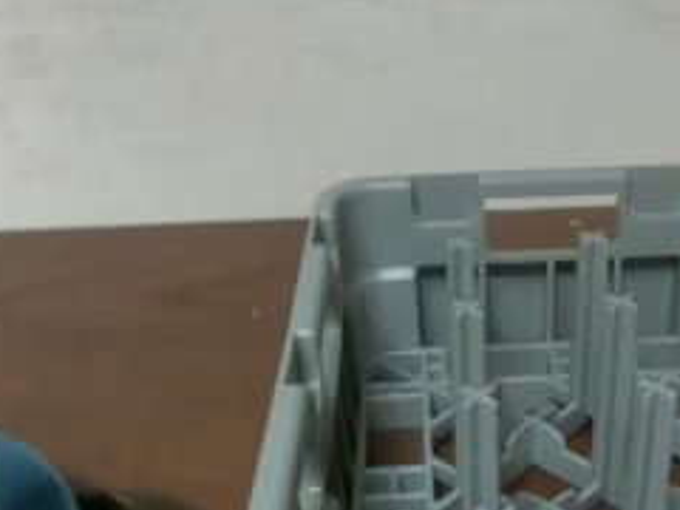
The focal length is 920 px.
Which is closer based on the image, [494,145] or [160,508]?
[160,508]

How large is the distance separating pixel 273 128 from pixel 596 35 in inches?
8.34

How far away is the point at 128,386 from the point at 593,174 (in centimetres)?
24.4

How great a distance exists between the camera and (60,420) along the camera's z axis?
0.442 m

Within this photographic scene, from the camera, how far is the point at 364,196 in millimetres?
400

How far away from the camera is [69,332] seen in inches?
20.32

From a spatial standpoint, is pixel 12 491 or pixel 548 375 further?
pixel 548 375

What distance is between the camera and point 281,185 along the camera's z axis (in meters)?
0.625

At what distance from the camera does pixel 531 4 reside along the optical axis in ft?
1.847

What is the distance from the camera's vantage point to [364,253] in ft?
1.342

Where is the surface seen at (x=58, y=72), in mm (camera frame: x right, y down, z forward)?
(-169, -110, 603)

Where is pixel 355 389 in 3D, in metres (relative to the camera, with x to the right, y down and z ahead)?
(0.007, 0.057, 0.385)

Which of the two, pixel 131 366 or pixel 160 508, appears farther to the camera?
pixel 131 366

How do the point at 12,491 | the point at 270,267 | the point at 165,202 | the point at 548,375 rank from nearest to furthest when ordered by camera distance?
the point at 12,491
the point at 548,375
the point at 270,267
the point at 165,202

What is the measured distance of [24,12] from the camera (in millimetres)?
590

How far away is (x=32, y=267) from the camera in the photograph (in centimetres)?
59.4

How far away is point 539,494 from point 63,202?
41.2 centimetres

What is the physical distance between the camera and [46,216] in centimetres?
64.6

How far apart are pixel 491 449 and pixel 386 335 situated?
0.525 feet

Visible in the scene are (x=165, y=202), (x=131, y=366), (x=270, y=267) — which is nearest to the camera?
(x=131, y=366)

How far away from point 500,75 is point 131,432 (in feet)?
1.034

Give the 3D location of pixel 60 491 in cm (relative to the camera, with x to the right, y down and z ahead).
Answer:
(-9.0, 7.8, 30.9)

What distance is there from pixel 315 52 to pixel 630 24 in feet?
0.639
